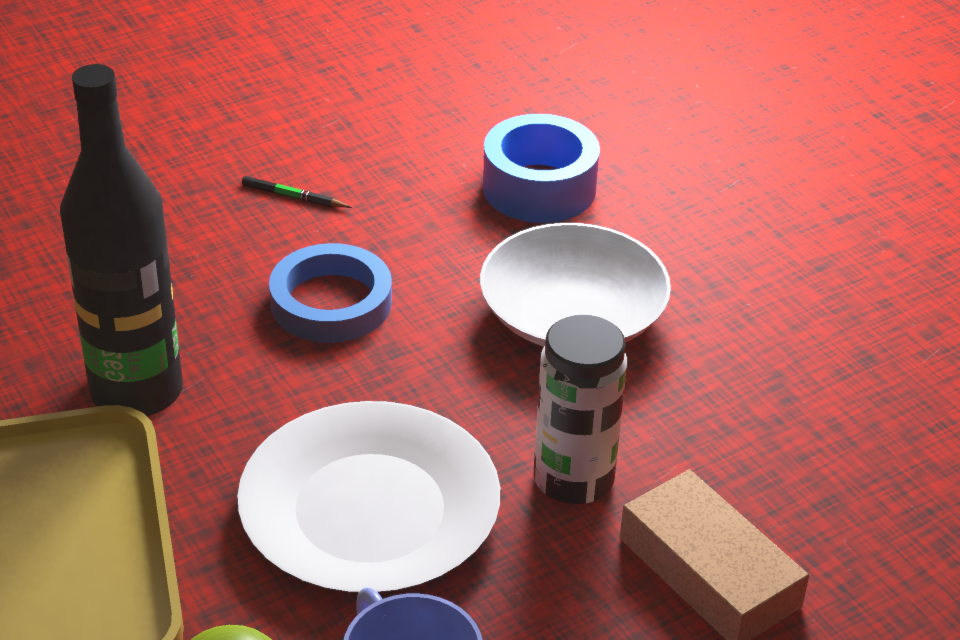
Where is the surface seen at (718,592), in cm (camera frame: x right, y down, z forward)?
(16.9, 19.3, 125.4)

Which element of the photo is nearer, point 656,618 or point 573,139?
point 656,618

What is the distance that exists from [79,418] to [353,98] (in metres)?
0.517

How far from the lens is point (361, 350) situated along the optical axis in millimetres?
1495

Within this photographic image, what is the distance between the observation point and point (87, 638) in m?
1.252

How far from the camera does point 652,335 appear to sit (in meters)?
1.519

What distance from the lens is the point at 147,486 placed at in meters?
1.365

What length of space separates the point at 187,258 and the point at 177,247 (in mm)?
19

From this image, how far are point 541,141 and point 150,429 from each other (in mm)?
502

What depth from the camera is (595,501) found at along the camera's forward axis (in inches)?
53.91

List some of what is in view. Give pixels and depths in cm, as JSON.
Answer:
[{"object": "jar", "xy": [579, 408], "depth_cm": 129.3}]

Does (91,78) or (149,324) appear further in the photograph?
(149,324)

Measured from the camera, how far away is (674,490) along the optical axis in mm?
1329

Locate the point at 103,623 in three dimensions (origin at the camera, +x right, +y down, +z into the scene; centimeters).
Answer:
(-26.8, 21.6, 126.3)

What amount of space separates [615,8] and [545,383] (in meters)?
0.743

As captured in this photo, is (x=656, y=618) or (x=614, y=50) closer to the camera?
(x=656, y=618)

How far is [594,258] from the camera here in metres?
1.571

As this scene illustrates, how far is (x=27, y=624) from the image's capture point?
1260mm
